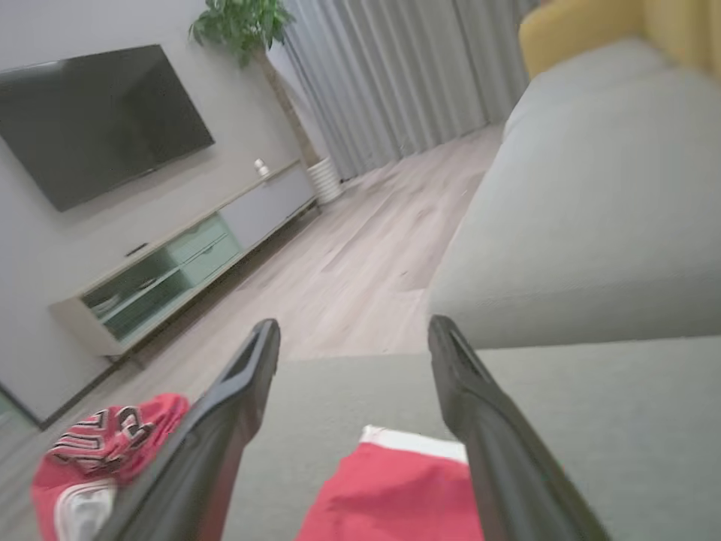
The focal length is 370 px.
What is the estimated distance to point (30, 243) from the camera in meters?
1.855

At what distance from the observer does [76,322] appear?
1.835 meters

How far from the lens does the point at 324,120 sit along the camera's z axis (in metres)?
4.026

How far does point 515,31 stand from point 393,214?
1.937 meters

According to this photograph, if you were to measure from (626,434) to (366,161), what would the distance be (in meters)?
4.035

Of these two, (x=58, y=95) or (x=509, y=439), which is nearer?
(x=509, y=439)

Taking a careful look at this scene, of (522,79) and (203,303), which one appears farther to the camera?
(522,79)

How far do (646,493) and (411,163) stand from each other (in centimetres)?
349.8

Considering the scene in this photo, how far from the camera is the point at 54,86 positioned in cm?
200.9

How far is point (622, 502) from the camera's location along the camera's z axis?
0.212 meters

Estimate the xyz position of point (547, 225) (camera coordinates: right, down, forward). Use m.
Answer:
(0.295, -0.071, 0.599)

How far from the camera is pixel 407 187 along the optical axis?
2750mm

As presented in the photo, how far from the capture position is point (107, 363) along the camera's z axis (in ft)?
6.706

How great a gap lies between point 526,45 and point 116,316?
2.840 meters

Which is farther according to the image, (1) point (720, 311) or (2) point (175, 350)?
(2) point (175, 350)

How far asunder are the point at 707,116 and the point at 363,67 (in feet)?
11.081

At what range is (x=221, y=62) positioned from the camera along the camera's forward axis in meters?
3.131

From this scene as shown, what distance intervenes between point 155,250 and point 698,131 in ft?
7.432

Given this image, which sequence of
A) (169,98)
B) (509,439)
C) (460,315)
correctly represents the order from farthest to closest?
(169,98) > (460,315) > (509,439)

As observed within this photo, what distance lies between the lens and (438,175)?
8.795 feet

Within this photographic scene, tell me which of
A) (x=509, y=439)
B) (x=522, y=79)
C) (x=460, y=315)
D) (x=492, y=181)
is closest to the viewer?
(x=509, y=439)

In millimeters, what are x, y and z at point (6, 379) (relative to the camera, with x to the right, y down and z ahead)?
(-1735, 530, 1669)

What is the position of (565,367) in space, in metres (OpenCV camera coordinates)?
(0.185, 0.088, 0.332)
